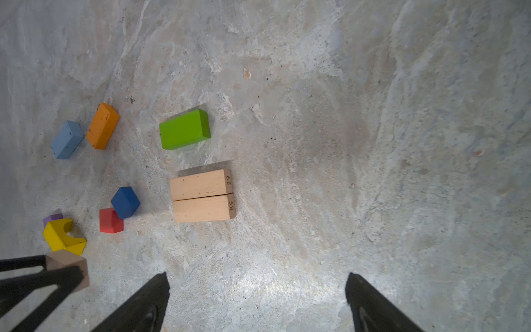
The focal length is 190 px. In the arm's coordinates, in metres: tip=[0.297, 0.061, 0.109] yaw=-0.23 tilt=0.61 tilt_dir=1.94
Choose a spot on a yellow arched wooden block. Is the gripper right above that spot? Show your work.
Yellow arched wooden block: at (61, 237)
Going straight down, the gripper lands at: (290, 235)
Error right in the picture ~ -0.350 m
Error up in the picture ~ -0.028 m
Picture right, in the arm's axes = (cos(yaw), sin(yaw)) = (cos(-0.23), sin(-0.23)) = (0.974, -0.228)
Picture up, in the arm's axes = (-sin(yaw), cos(yaw)) = (0.228, 0.974)
Move = error right * picture right + error up * picture up = -0.350 * (0.974, -0.228) + (-0.028) * (0.228, 0.974) = (-0.347, 0.053) m
Target = tip + move = (0.297, 0.061) + (-0.347, 0.053) = (-0.050, 0.114) m
Length of the move = sqrt((-0.347)**2 + 0.053**2) = 0.351 m
Lined up (within 0.02 m)? 0.351 >= 0.02, so no
